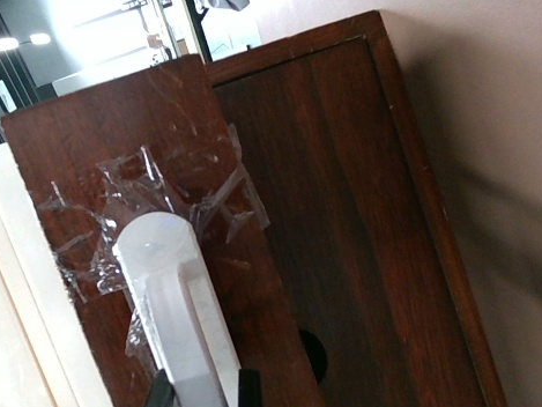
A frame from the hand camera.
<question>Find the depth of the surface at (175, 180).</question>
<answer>16.7 cm</answer>
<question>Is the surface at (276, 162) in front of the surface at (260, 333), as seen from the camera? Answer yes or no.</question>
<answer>no</answer>
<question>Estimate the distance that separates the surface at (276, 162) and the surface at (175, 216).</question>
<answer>10.4 cm</answer>
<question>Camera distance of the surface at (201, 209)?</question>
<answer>16.9 cm</answer>
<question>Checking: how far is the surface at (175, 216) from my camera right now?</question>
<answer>16.2 cm</answer>
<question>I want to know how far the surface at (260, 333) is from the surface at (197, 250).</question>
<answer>4.5 cm</answer>
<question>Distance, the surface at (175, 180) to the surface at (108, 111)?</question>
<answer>3.5 cm</answer>
